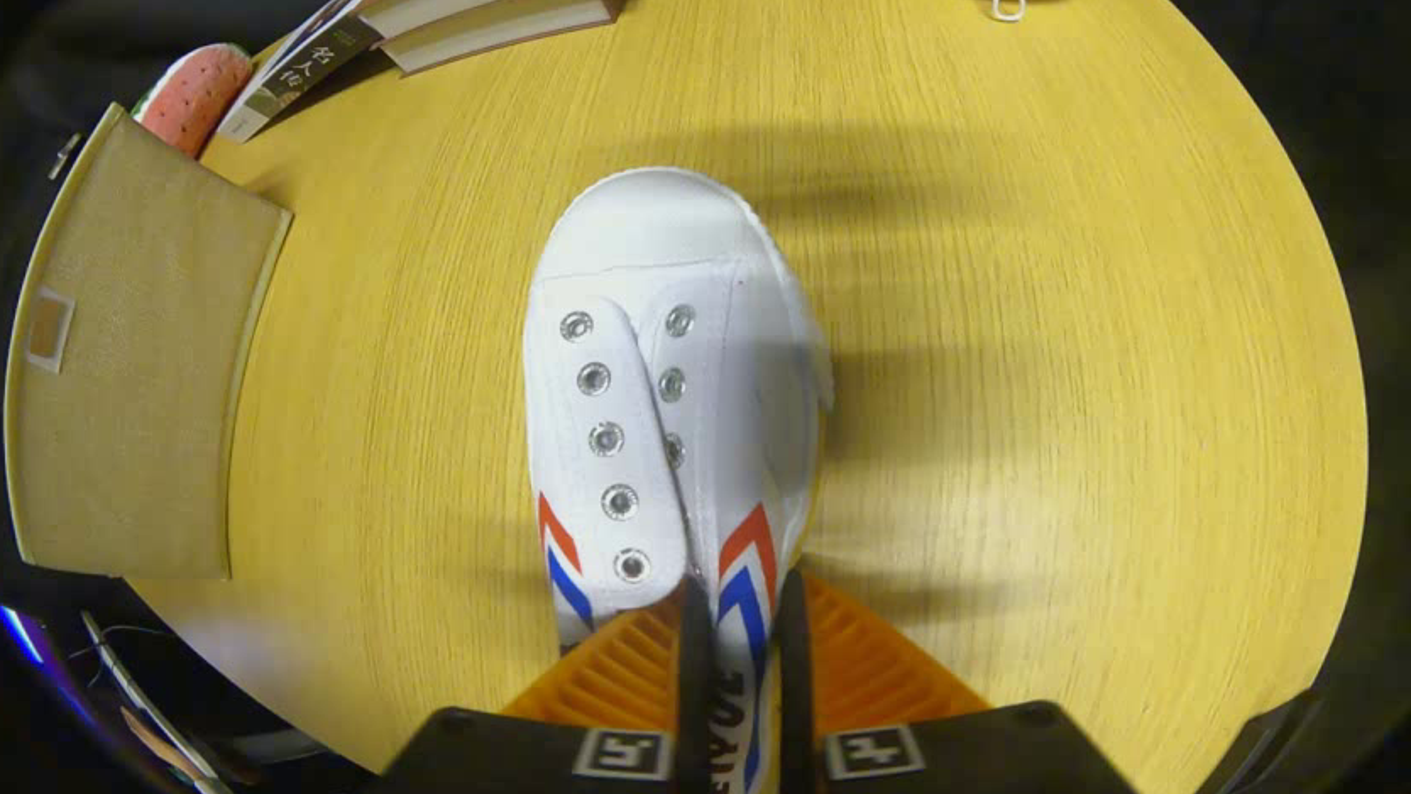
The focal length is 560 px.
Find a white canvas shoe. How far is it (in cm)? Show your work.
Pixel: (677, 368)
Edges: (530, 463), (807, 513)
Apparent size = sqrt((807 - 530)^2 + (513 - 463)^2) = 281 px
True size: about 7.0 cm
Depth = focal length * true size / apparent size = 560 * 7.0 / 281 = 14.0 cm
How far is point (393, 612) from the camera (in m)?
0.181
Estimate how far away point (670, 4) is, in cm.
25.1
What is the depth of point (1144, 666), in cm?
13.3
